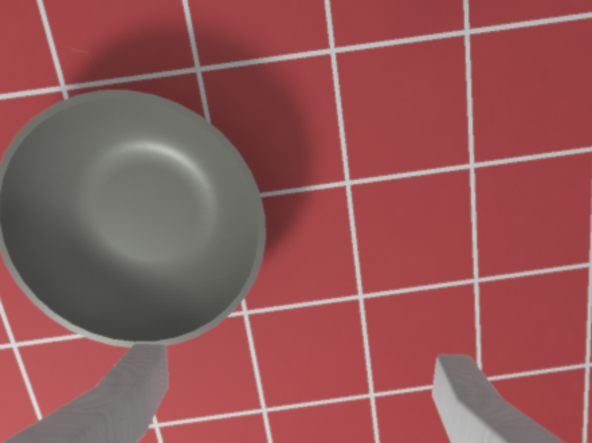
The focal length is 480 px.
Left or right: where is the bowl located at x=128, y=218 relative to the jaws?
Left
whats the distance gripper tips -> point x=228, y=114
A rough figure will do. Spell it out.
Thirteen centimetres
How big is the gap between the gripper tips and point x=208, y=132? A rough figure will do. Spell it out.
Eleven centimetres
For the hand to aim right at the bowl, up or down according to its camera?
Up
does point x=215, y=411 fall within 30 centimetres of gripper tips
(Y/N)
Y
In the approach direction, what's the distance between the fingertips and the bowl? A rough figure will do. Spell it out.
Ten centimetres
